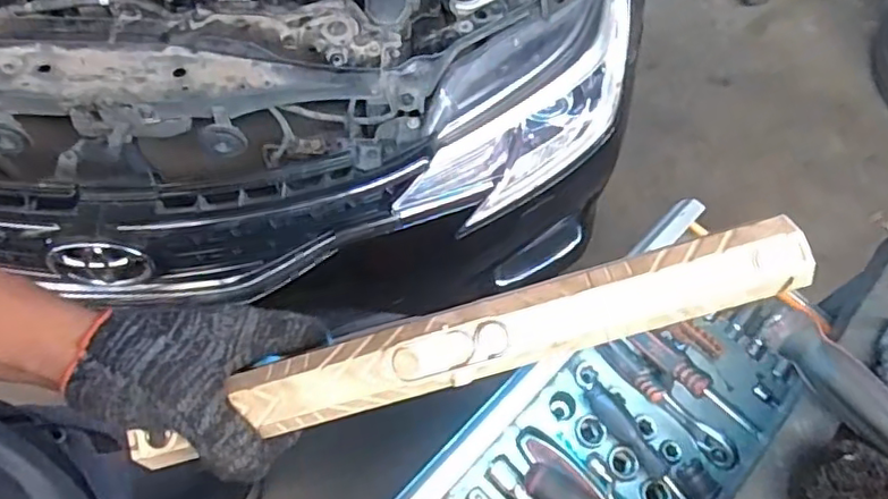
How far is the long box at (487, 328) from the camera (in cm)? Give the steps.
Edges: (239, 407), (808, 246)
True span ≈ 34.2 cm
Span in pixels = sqrt((808 - 239)^2 + (407 - 246)^2) = 591 px
Focal length ≈ 650 px
Distance from the camera = focal length * true span / span in pixels = 650 * 34.2 / 591 = 37.6 cm
